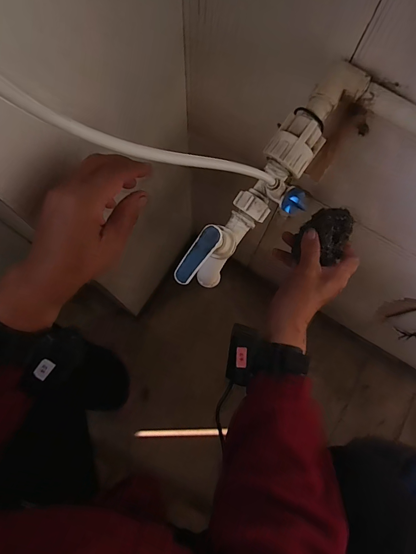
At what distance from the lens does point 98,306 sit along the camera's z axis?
0.768 metres

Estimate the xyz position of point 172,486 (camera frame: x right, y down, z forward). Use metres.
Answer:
(-0.076, 0.449, 0.716)

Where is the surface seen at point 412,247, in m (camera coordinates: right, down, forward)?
(0.275, -0.040, 0.452)

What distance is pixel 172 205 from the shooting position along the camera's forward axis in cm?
61.8

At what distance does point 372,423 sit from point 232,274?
47.4cm

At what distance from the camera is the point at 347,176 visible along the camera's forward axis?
40.7cm

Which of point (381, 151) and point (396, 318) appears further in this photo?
point (396, 318)

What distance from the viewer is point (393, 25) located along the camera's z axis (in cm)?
25.2

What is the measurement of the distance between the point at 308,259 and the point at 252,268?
0.400m

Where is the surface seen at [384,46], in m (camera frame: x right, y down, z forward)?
(0.140, -0.184, 0.267)

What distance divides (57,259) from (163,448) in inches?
24.54

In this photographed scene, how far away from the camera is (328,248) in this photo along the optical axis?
1.373ft

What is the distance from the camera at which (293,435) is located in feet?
1.206

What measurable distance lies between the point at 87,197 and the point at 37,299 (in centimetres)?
9.4

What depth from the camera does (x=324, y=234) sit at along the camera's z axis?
1.378 ft

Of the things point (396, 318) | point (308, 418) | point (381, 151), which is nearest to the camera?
point (381, 151)

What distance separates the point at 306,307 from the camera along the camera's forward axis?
0.402 m

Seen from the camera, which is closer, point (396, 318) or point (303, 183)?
point (303, 183)

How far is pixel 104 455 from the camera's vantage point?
28.37 inches

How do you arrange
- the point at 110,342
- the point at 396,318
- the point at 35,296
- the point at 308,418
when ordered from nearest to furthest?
the point at 35,296 < the point at 308,418 < the point at 396,318 < the point at 110,342

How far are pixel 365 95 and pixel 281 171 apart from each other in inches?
3.61

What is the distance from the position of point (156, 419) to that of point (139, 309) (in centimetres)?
25.5

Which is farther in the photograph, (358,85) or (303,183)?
(303,183)
